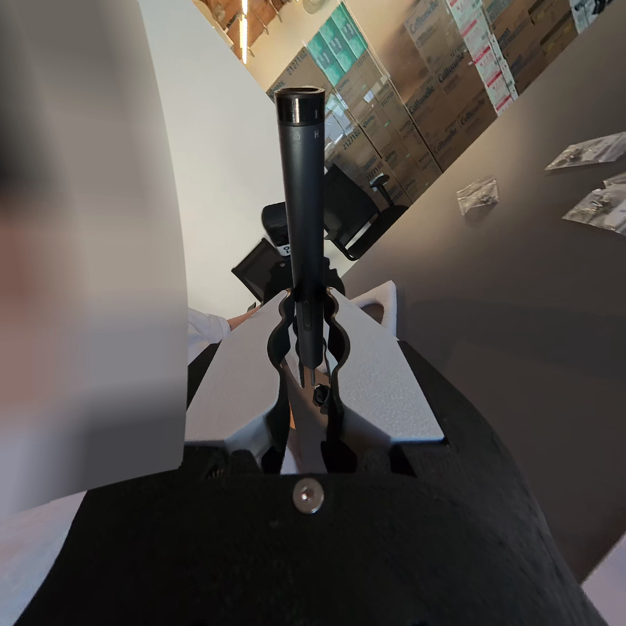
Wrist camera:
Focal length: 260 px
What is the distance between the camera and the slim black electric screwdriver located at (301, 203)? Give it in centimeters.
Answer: 10.4
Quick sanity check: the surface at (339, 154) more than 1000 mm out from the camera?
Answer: Yep
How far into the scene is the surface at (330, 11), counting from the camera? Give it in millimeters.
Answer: 4570
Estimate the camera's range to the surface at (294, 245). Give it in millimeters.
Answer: 119
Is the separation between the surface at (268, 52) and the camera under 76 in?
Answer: Nope
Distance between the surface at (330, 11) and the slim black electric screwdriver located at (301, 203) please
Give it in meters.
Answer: 6.866
